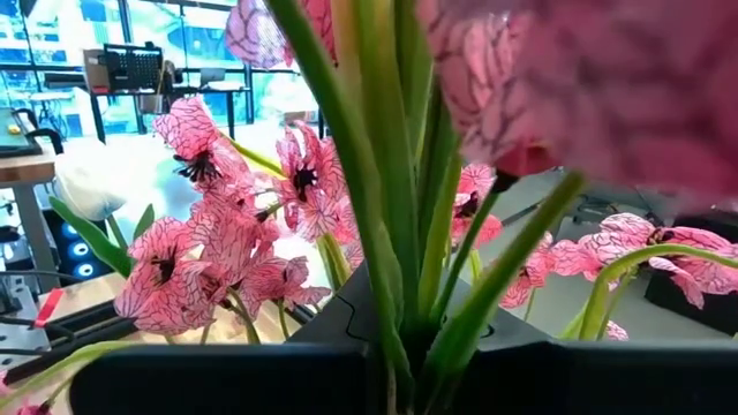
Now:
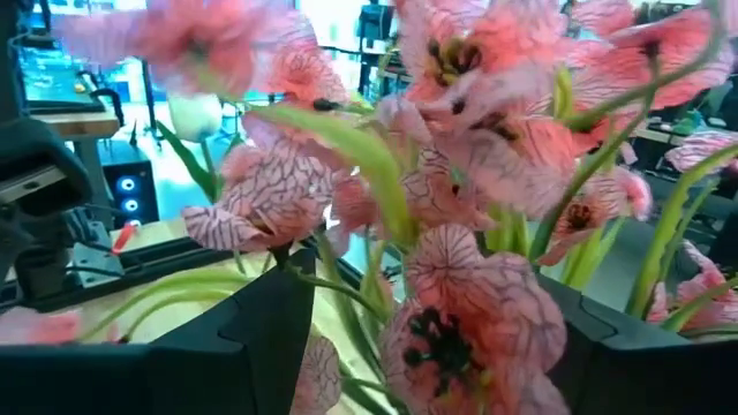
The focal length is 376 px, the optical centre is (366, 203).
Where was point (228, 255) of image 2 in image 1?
hidden
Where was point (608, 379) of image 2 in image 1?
on the gripper
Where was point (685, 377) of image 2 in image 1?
on the gripper
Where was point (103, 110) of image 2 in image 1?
[39, 152]
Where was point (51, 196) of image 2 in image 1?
out of view
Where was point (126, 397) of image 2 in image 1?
on the gripper
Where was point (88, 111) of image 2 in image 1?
[22, 154]
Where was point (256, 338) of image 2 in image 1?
on the gripper
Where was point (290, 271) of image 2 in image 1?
on the gripper
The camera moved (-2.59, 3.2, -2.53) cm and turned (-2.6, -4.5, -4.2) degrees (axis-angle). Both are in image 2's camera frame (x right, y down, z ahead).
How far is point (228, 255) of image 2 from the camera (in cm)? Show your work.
Same point in image 1: hidden, so can't triangulate
Depth by eye ≈ 62.7 cm
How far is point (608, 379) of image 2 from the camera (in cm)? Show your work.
Same point in image 1: it moves with the camera, so can't triangulate
Depth by eye ≈ 5.6 cm
